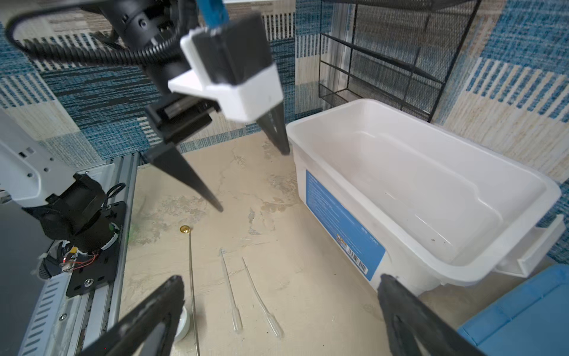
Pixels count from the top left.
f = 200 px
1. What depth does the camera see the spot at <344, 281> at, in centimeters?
34.7 cm
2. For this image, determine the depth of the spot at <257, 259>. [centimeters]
38.1 cm
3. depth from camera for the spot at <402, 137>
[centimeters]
40.8 cm
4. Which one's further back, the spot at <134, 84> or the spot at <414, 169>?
The spot at <134, 84>
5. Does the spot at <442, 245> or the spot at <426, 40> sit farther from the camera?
The spot at <426, 40>
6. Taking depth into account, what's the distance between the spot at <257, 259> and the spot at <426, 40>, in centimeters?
60.1 cm
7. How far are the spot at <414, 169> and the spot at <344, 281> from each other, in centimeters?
25.0 cm
